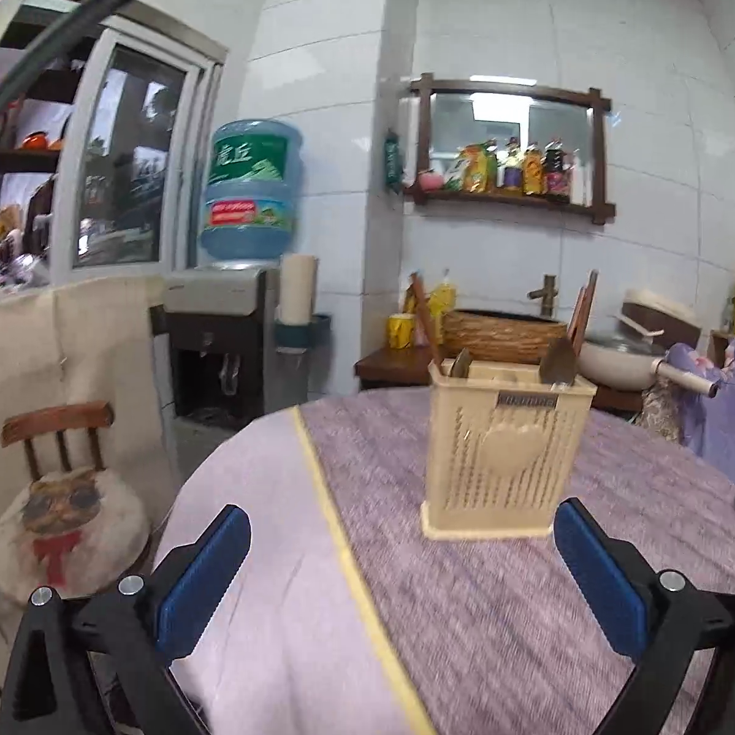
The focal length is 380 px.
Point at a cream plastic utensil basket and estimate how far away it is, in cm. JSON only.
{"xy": [504, 437], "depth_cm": 30.1}
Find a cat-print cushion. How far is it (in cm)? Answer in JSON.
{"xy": [95, 520], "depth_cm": 40.7}
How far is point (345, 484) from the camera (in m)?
0.416
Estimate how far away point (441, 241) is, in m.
1.291
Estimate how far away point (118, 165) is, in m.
0.649
